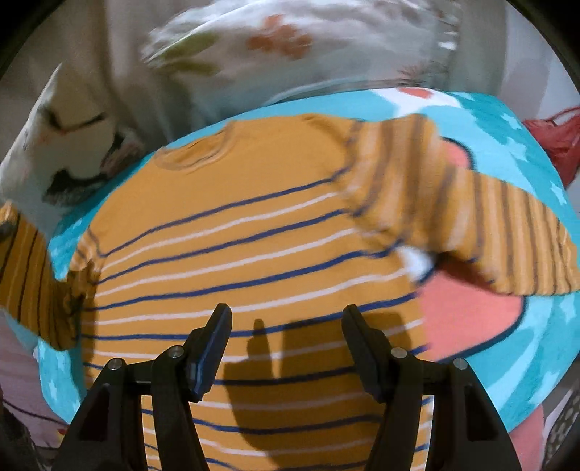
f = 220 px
Is an orange sweater in the frame? Answer: yes
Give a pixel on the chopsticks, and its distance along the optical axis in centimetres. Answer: no chopsticks in this image
